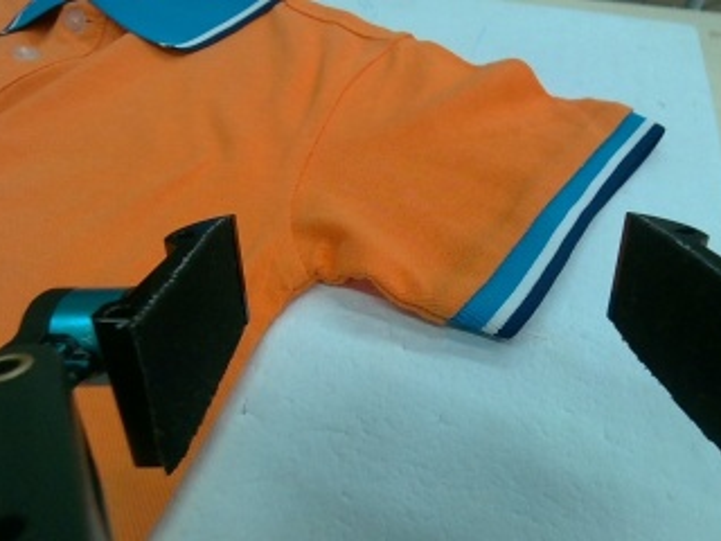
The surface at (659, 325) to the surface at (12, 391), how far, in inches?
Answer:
4.0 in or so.
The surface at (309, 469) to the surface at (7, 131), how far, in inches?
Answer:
8.1 in or so.
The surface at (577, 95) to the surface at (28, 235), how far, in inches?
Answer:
9.8 in or so.
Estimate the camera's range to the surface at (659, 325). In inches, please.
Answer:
Its depth is about 3.5 in.
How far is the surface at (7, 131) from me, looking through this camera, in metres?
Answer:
Its depth is about 0.223 m.
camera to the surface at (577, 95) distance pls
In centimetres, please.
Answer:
Somewhere near 24.0 cm.
